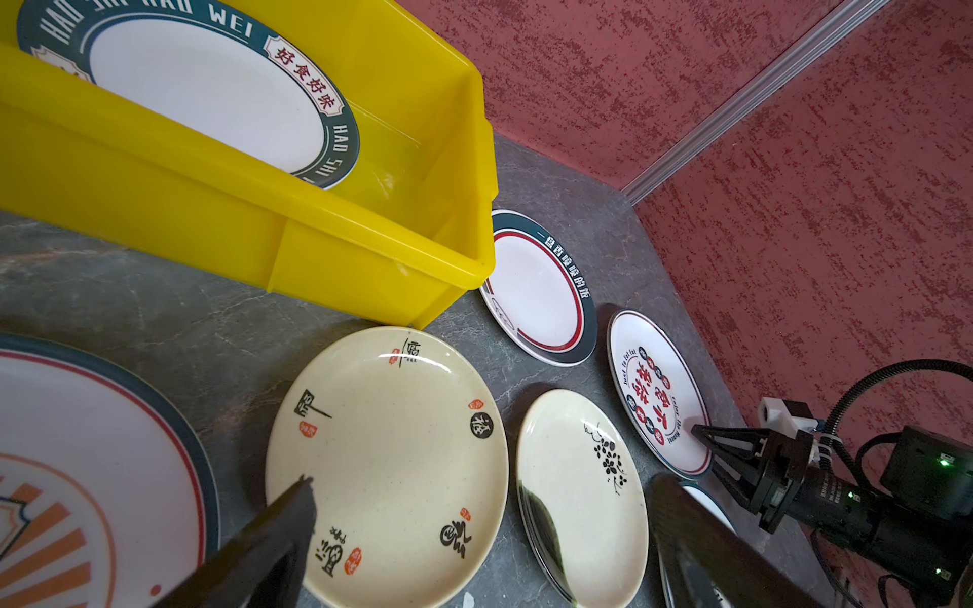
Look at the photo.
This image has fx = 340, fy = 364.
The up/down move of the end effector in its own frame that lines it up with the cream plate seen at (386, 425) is 8 centimeters down.
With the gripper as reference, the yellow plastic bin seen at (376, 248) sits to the left.
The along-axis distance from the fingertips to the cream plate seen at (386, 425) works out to 10 centimeters.
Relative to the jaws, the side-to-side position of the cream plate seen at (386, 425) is 6 centimeters left.
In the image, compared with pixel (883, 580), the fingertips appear higher.
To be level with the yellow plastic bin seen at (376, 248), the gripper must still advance 10 centimeters.
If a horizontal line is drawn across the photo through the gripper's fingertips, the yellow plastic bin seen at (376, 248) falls above it.
